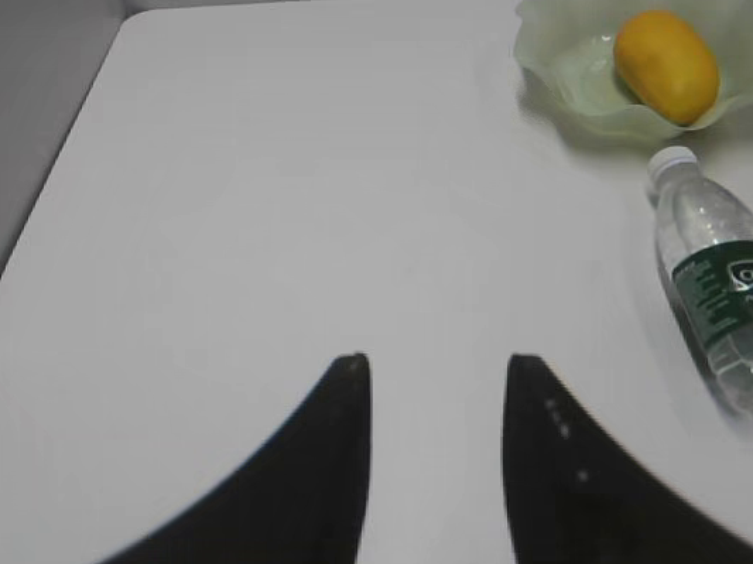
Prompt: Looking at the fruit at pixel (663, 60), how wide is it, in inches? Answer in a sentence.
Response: To grasp the fruit at pixel (663, 60), the gripper must open about 2.5 in.

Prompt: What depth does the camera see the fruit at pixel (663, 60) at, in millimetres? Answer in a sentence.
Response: In camera coordinates, the fruit at pixel (663, 60) has a depth of 519 mm.

